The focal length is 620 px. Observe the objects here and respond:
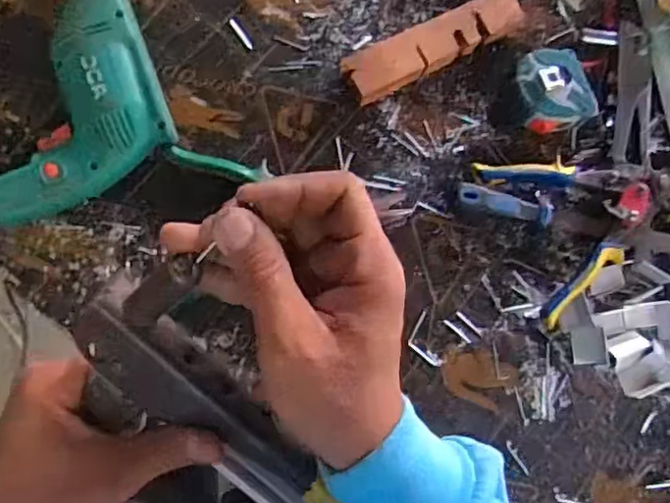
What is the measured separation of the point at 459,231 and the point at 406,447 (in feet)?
1.234

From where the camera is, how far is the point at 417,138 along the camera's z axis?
0.646 m

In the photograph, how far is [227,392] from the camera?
0.319 metres

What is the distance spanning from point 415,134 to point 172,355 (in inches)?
16.23

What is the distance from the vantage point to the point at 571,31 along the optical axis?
0.685 meters

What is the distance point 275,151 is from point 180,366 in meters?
0.355

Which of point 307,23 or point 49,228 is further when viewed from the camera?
point 307,23

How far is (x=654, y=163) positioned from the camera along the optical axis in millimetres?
667

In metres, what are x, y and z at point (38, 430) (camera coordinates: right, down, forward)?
(-0.152, 0.092, 0.324)

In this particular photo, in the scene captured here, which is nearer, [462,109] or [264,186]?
[264,186]

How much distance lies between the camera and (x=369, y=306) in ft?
0.904

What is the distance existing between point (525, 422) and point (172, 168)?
41.9cm

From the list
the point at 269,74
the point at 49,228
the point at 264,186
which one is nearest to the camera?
the point at 264,186

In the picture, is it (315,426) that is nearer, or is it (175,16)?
(315,426)

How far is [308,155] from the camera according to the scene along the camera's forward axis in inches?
24.89

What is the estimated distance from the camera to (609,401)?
2.059 feet

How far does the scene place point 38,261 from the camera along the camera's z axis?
0.579 metres

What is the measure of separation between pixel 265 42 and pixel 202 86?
0.079 m

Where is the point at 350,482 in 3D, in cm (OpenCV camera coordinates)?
(0.8, 10.8, 28.7)

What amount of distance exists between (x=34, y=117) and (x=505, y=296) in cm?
48.9

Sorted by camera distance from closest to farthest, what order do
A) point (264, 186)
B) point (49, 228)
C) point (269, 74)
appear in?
point (264, 186)
point (49, 228)
point (269, 74)

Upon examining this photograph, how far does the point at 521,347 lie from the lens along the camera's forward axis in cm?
62.3

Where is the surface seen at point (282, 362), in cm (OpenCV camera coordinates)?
(-2.2, 4.7, 26.5)
